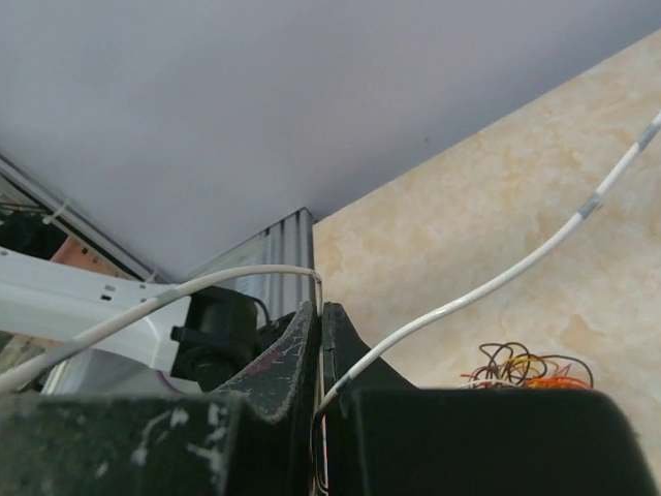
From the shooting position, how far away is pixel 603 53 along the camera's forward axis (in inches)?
22.46

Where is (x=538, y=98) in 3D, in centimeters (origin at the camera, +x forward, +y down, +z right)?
(55.3, -18.7, 26.1)

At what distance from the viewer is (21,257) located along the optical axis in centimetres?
36.2

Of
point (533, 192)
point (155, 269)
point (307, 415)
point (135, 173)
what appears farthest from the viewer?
point (155, 269)

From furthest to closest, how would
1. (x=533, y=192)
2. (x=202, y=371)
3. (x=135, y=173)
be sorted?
1. (x=135, y=173)
2. (x=533, y=192)
3. (x=202, y=371)

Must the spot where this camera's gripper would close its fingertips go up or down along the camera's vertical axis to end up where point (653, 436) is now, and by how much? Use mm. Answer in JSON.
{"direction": "down", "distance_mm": 99}

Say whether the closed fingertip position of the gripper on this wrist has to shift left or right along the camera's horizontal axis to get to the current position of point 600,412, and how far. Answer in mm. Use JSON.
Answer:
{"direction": "right", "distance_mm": 22}

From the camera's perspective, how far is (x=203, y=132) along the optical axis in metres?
0.62

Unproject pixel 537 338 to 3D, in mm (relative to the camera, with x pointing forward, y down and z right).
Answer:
(364, 75, 171)

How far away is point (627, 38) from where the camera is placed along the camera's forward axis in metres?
0.56

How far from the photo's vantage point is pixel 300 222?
0.69 m

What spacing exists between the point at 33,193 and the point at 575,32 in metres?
0.77

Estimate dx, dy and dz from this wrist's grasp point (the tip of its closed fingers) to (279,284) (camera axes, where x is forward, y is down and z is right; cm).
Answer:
(46.7, 2.9, -6.8)

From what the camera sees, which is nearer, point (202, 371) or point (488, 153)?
point (202, 371)

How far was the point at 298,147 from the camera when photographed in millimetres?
643

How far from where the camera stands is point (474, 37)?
0.56 meters

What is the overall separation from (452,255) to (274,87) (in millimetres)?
319

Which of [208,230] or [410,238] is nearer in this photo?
[410,238]

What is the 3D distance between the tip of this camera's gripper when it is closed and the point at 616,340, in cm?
28.4

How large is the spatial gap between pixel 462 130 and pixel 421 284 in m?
0.28

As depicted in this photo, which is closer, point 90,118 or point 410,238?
point 410,238

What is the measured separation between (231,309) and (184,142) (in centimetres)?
31.9

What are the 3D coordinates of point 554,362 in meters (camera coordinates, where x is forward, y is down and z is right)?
(0.344, 0.089, 0.175)

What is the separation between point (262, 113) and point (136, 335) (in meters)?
0.35

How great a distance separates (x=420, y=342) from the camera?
42.8 centimetres

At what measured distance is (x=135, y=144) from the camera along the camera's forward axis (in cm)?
62.5

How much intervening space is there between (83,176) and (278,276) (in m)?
0.32
